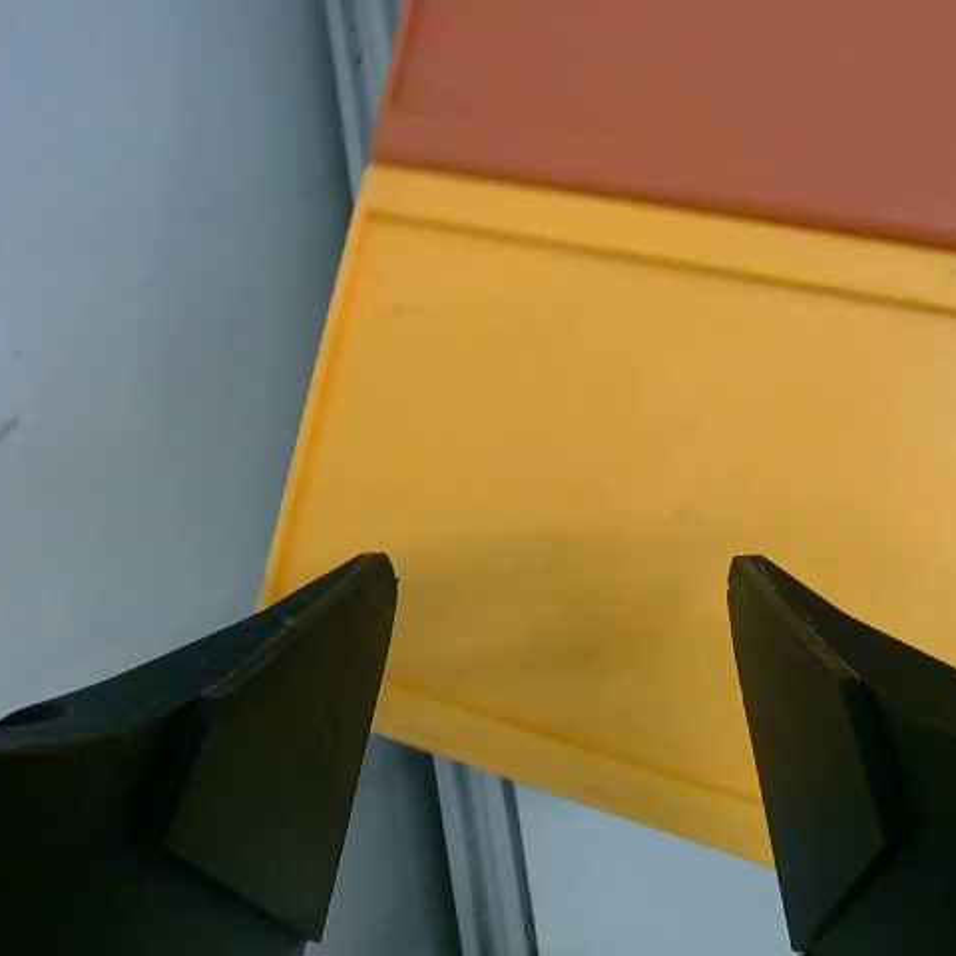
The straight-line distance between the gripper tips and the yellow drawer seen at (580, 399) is 3 in.
